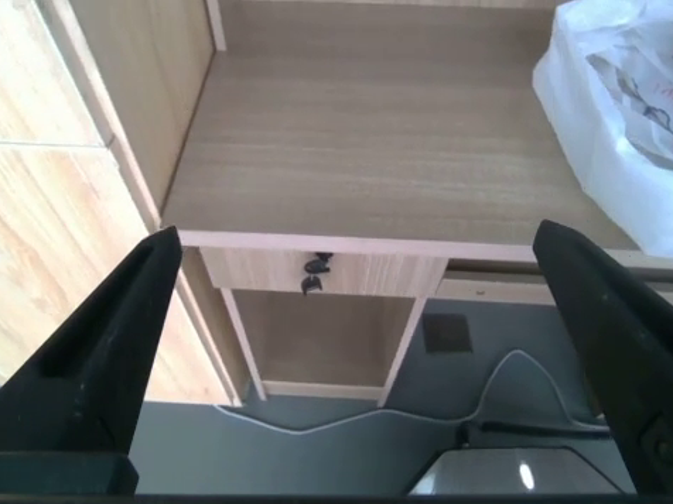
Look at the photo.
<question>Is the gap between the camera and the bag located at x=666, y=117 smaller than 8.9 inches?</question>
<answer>Nope.</answer>
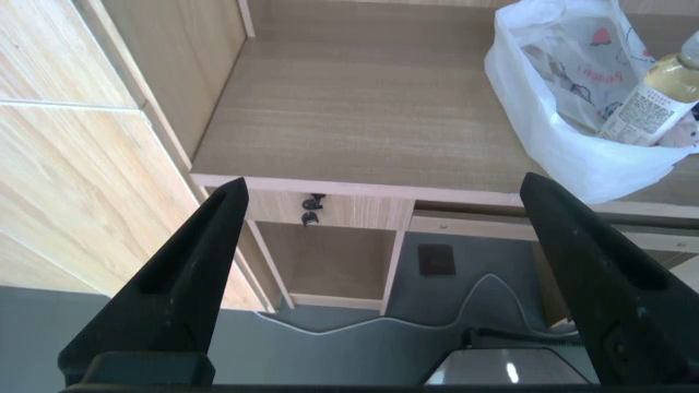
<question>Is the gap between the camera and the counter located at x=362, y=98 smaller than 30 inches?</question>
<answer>Yep.</answer>
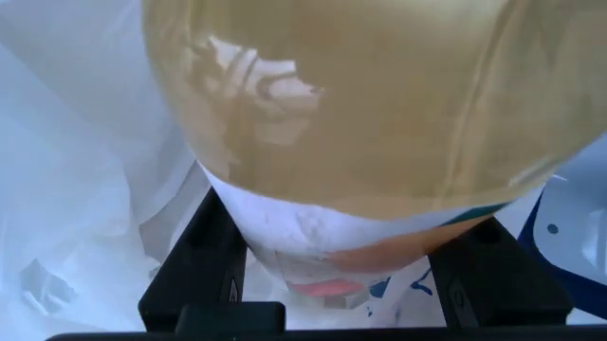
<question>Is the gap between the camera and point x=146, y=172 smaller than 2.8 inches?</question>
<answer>Nope.</answer>
